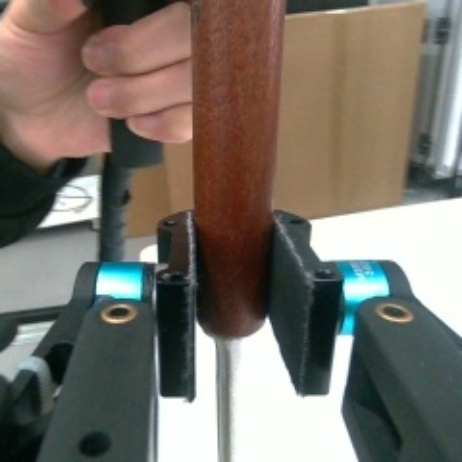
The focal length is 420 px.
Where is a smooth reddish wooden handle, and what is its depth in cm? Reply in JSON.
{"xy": [235, 24], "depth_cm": 8.0}
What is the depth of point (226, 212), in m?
0.093
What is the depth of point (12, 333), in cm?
47.6
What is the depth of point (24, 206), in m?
0.257
